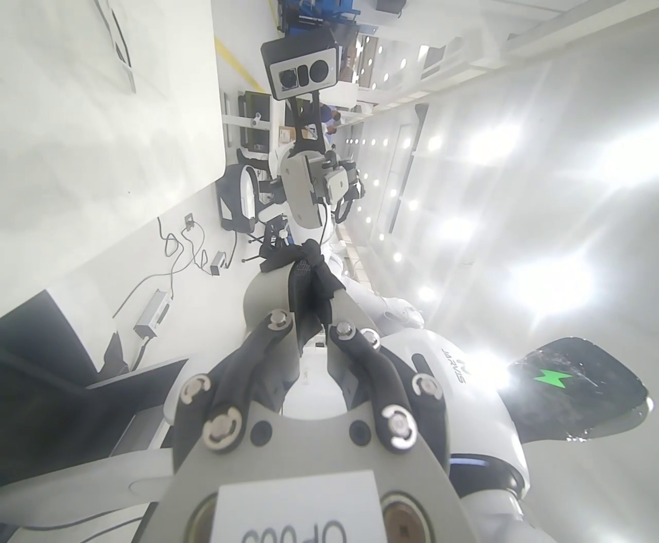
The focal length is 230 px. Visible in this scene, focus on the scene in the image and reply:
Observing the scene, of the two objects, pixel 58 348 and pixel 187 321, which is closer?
pixel 58 348

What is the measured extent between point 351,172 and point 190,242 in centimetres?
186.4

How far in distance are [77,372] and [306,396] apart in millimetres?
578

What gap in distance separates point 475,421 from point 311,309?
0.417m

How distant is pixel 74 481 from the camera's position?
355 millimetres

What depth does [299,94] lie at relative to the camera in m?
0.226

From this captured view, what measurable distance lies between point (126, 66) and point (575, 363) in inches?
35.48

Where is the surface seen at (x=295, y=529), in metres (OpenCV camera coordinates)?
(-0.004, 0.050, 0.044)

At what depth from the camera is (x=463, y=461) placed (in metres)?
0.341

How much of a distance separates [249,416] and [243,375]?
13 millimetres

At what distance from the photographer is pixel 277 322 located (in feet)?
0.311

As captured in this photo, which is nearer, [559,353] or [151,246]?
[559,353]

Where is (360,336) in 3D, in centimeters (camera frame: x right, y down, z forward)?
(1.7, 2.6, 8.9)

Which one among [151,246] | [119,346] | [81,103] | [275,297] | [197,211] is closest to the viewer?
[275,297]

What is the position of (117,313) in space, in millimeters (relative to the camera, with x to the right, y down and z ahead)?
(-979, 217, 1129)

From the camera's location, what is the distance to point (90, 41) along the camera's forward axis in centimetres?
23.7

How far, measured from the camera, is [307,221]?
21.7cm

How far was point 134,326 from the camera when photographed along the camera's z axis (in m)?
1.251

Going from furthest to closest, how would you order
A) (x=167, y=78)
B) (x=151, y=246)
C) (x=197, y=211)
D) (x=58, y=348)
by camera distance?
(x=197, y=211)
(x=151, y=246)
(x=58, y=348)
(x=167, y=78)

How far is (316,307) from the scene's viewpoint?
12.7 cm

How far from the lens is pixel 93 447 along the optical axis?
0.509 m

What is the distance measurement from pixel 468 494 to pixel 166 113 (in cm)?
75.9
